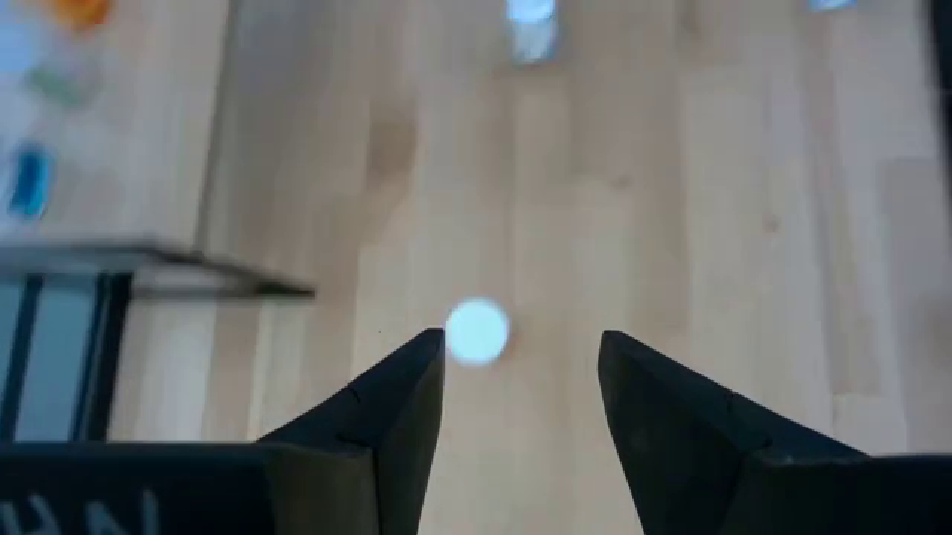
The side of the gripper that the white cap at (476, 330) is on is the left.
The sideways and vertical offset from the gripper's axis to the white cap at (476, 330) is 1.4 cm to the left and 9.9 cm down.
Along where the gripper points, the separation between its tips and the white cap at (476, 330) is 20.9 cm.
